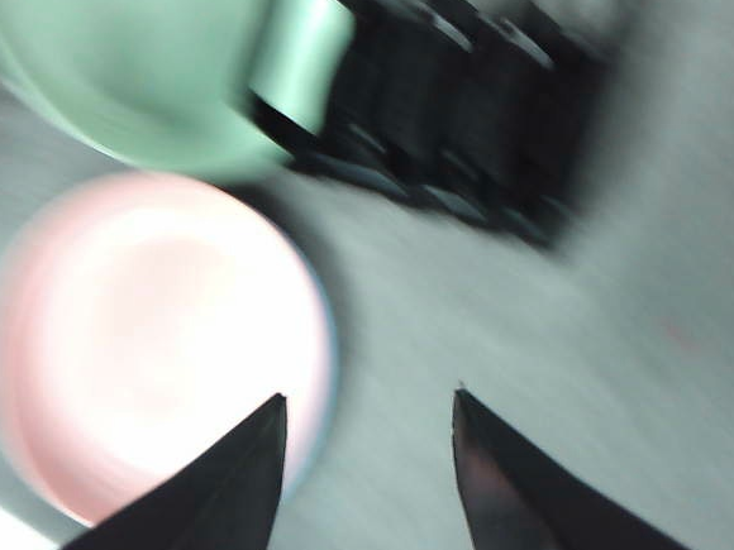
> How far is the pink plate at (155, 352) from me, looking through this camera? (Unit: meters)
0.355m.
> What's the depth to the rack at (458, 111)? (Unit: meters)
Estimated at 0.316m.
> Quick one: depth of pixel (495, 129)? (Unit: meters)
Around 0.311m.
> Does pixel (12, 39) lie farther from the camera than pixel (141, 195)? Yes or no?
no
